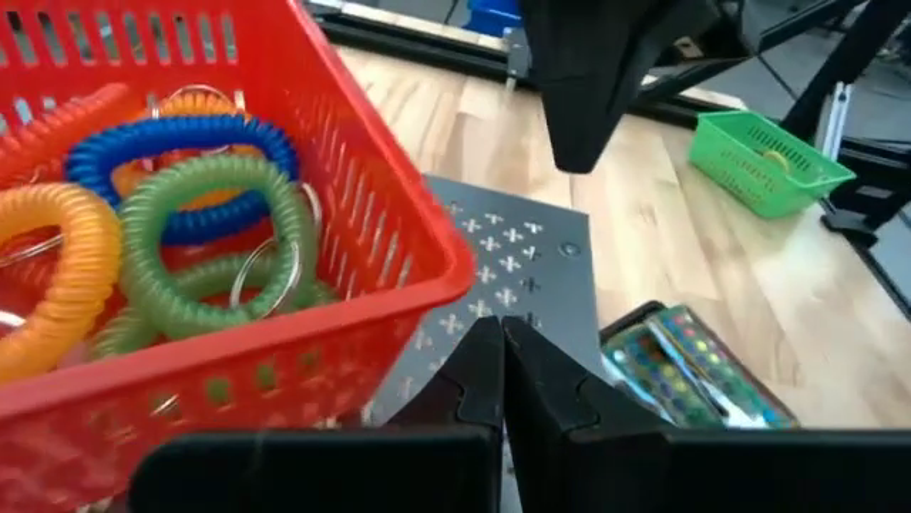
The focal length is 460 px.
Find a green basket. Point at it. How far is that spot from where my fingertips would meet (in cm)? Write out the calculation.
Where the fingertips would meet: at (502, 341), depth ≈ 11.0 cm
Green basket: at (760, 163), depth ≈ 50.9 cm
Ahead = object depth − fingertip depth = 50.9 − 11.0 = 39.9 cm
Right of the fingertips ≈ 32.5 cm
Down from the fingertips ≈ -12.7 cm
Distance = √(ahead² + right² + down²) = √(39.9² + 32.5² + (-12.7)²) = 53.0 cm
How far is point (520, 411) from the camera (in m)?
0.083
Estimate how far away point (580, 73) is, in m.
0.177
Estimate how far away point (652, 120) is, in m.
0.665
